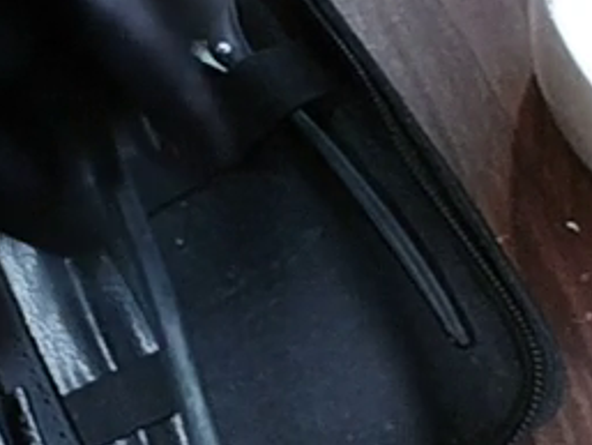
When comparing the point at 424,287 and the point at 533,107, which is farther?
the point at 533,107

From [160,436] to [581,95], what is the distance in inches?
5.46

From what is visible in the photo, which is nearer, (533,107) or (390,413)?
(390,413)

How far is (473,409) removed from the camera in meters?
0.184

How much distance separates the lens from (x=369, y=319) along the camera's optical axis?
0.638 feet

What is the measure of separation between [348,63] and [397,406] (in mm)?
87

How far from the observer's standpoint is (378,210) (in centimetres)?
18.9

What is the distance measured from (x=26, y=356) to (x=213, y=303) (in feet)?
0.179

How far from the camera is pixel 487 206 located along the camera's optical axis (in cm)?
23.0

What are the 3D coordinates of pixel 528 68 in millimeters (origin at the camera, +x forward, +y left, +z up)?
(247, -77, 51)

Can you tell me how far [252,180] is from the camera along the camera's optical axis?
20.8 cm

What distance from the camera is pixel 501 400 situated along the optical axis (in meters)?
0.182

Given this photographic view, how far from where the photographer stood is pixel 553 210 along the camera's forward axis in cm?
23.1

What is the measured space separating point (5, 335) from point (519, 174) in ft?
0.522

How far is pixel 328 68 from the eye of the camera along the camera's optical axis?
0.202 metres

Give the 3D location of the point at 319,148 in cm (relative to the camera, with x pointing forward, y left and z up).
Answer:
(19.6, -0.6, 1.8)

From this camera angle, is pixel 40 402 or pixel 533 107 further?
pixel 533 107

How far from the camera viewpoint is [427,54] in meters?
0.247

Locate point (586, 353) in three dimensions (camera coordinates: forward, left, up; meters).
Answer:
(0.217, -0.085, -0.037)

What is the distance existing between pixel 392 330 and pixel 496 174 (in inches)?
2.74

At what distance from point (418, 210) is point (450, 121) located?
0.179ft
